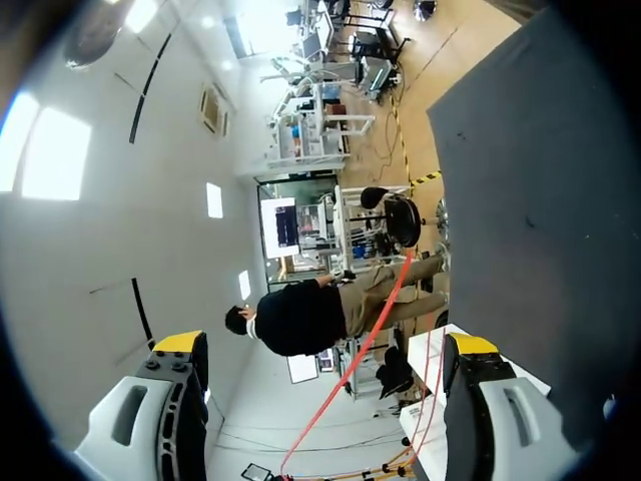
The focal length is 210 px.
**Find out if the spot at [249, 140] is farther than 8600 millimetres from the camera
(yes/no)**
No

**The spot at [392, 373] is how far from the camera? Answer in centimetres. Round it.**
159 centimetres

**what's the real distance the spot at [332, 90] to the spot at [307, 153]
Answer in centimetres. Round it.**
176 centimetres

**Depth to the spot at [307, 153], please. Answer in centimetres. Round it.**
411 centimetres

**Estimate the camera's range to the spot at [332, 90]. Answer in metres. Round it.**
3.95 metres

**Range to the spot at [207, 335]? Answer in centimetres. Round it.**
254 centimetres

